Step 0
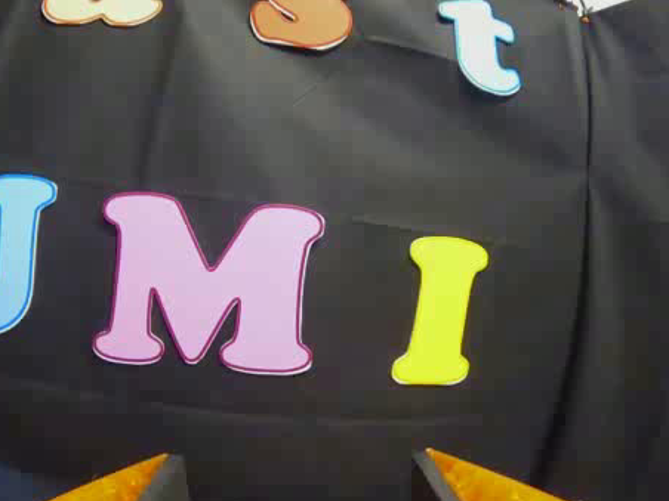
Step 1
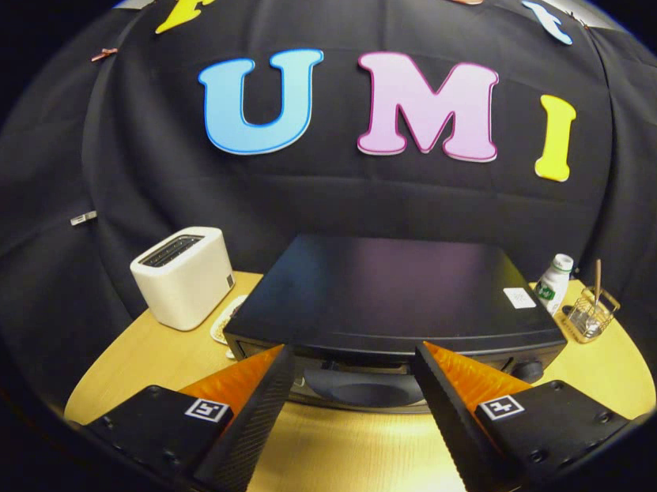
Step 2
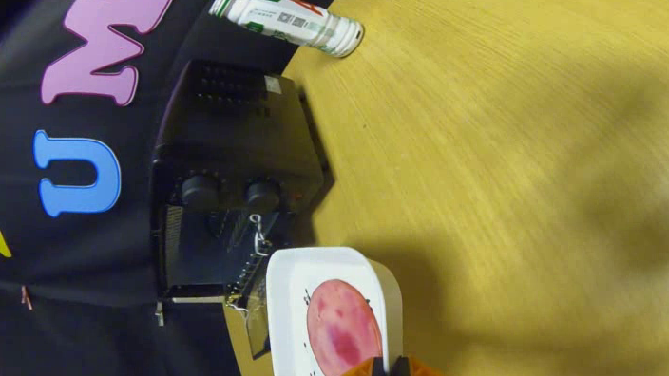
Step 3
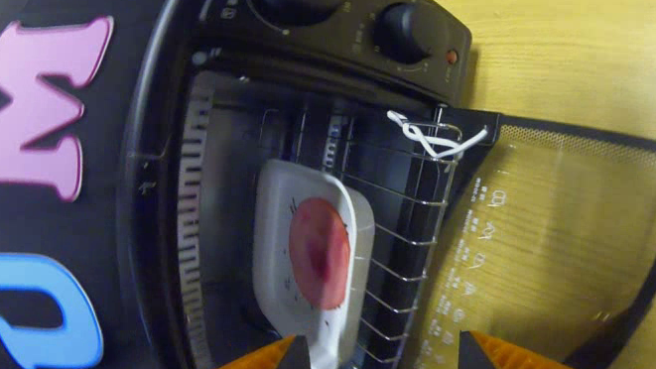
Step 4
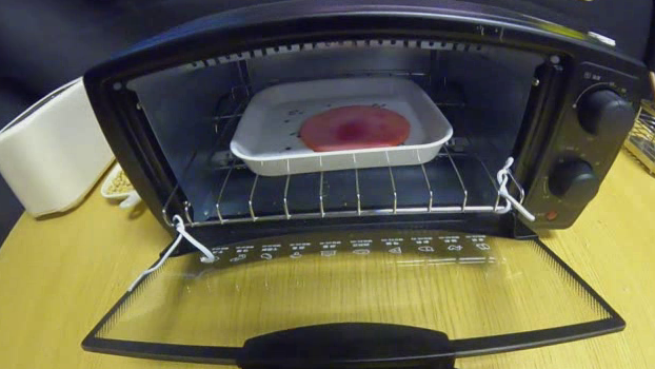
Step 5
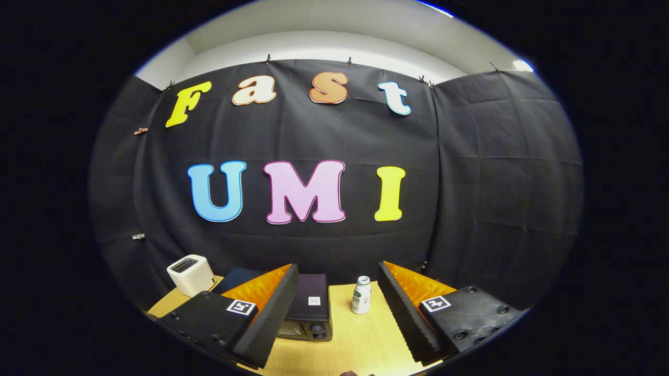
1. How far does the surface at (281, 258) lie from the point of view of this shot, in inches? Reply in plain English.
31.0 in.
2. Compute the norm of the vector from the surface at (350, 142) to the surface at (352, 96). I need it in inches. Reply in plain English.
It's about 13.1 in.
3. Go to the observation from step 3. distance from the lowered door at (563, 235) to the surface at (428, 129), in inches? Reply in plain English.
Close to 4.3 in.
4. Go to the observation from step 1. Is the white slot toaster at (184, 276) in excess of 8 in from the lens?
yes
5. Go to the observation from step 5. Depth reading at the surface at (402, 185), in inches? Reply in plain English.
Looks like 35.8 in.
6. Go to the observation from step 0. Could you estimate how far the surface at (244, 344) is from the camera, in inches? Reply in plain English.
I'd say 30.0 in.
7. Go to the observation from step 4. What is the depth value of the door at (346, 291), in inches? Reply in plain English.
That's 9.0 in.
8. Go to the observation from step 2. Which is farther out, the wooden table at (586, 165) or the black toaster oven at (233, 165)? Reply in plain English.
I'd go with the black toaster oven.
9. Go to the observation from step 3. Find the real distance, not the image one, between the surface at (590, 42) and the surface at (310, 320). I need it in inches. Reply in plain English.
Straight line: 11.5 in.
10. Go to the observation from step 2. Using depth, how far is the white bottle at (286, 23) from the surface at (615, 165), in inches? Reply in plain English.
It's about 13.6 in.
